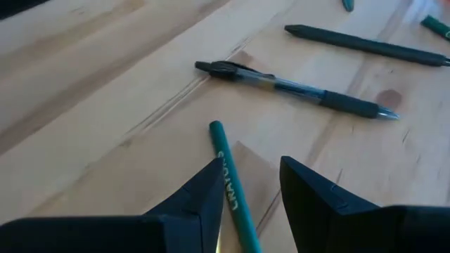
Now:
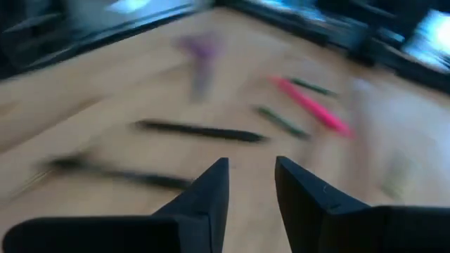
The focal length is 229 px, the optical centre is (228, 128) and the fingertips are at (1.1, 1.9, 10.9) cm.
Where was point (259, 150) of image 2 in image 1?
[438, 73]
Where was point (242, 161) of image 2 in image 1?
[417, 84]
